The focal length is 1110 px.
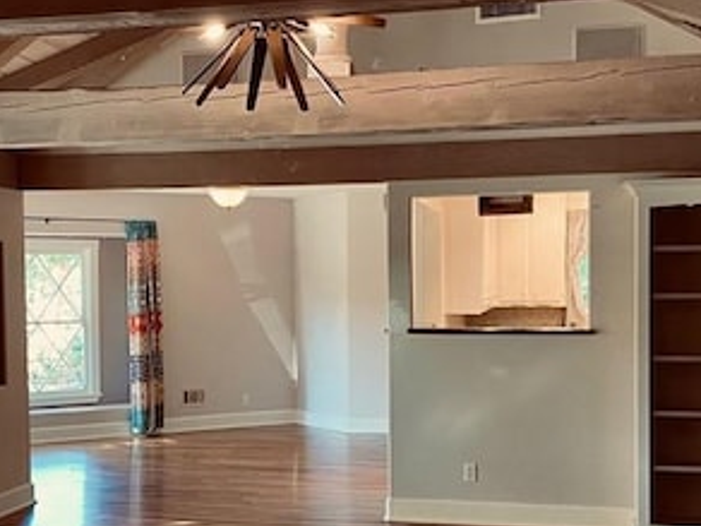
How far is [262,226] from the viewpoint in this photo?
1172cm

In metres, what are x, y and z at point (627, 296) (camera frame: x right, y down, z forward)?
(1.68, 0.21, 6.84)

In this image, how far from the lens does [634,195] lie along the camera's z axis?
6.57m

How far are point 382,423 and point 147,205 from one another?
3206 mm

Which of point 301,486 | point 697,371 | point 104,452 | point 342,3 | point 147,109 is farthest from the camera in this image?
point 104,452

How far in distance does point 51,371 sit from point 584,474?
19.3 feet

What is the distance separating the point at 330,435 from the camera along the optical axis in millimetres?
10753

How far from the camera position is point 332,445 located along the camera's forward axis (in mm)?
10183

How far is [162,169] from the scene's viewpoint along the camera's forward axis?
7.44 metres

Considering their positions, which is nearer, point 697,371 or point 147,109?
point 147,109

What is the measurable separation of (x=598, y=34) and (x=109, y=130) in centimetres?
299

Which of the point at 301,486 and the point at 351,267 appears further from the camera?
the point at 351,267

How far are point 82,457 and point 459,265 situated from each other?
148 inches

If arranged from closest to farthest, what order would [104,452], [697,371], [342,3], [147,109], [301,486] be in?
[342,3] < [147,109] < [697,371] < [301,486] < [104,452]

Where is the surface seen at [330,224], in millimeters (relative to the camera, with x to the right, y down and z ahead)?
(-215, -385, 11330)

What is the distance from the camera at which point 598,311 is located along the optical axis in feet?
22.7

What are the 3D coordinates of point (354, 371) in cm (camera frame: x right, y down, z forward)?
(3, 108, 1102)

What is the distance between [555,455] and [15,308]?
3.74 m

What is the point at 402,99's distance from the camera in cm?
492

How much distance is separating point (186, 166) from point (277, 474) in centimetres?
275

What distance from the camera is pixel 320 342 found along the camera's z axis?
11420 millimetres

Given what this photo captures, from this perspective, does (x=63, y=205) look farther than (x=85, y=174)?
Yes

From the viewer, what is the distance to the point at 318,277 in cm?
1152
